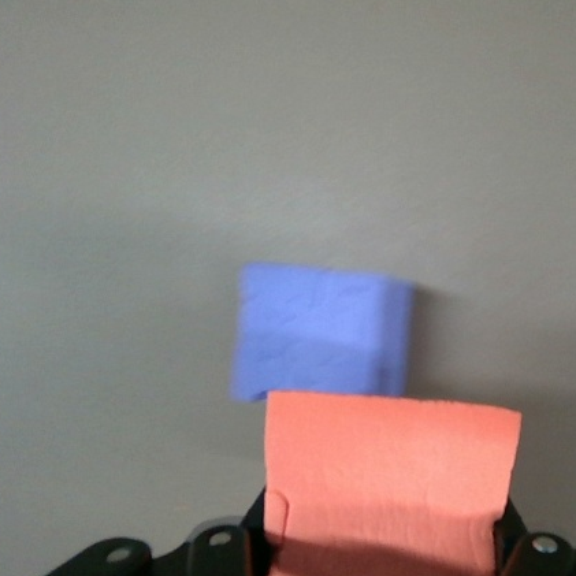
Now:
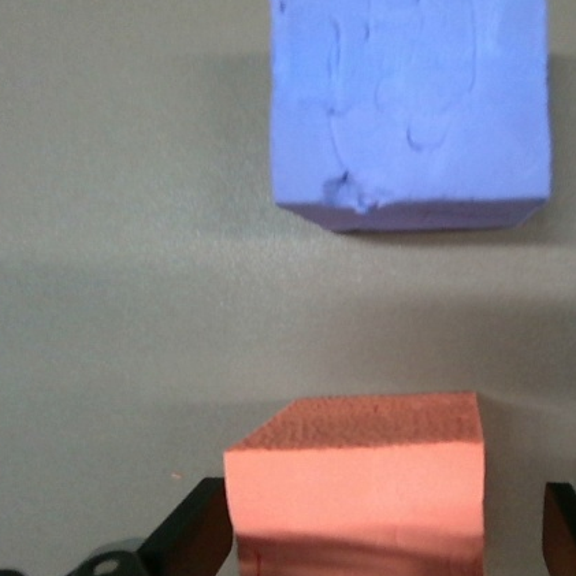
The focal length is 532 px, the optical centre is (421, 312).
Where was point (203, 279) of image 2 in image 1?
[209, 392]
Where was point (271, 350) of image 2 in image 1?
[243, 443]
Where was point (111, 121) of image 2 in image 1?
[170, 288]
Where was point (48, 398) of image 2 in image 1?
[113, 446]
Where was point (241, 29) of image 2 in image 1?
[250, 246]
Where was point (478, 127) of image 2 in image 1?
[333, 377]
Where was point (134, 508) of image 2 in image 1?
[152, 522]
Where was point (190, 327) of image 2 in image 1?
[199, 420]
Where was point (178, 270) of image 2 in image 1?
[196, 384]
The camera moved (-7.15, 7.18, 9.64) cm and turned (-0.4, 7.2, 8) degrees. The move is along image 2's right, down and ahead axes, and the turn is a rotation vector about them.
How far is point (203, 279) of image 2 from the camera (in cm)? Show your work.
In image 1: (209, 392)
Lens distortion: small
Without the rotation = (209, 392) rotated by (0.4, -7.2, -8) degrees = (142, 428)
Parallax in y = 428 - 279 = 149 px
Pixels from centre = 428 - 312 = 116 px
Depth = (focal length · move down - pixels from centre · move ahead) / parallax = (532 · 7.18 - 116 · 9.64) / 149 = (3819.76 - 1118.24) / 149 = 2701.52 / 149 = 18.1 cm
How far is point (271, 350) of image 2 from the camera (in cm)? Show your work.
In image 1: (243, 443)
Lens distortion: small
Without the rotation = (243, 443) rotated by (0.4, -7.2, -8) degrees = (187, 475)
Parallax in y = 475 - 350 = 125 px
Pixels from centre = 475 - 312 = 163 px
Depth = (focal length · move down - pixels from centre · move ahead) / parallax = (532 · 7.18 - 163 · 9.64) / 125 = (3819.76 - 1571.32) / 125 = 2248.44 / 125 = 18.0 cm
